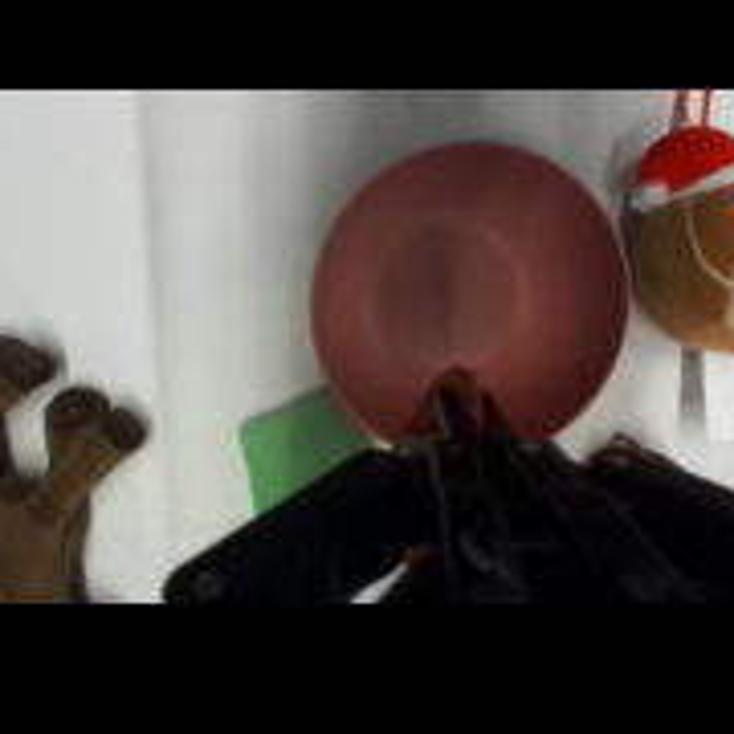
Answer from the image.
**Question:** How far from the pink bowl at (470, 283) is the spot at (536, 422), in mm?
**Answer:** 97 mm

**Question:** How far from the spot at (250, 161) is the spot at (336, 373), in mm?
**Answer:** 144 mm

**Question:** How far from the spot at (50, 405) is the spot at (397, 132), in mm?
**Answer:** 275 mm

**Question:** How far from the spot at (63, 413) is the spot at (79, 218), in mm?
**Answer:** 123 mm

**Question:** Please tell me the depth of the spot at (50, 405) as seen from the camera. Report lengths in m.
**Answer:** 0.313 m

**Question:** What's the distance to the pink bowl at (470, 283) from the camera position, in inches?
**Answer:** 12.5 in

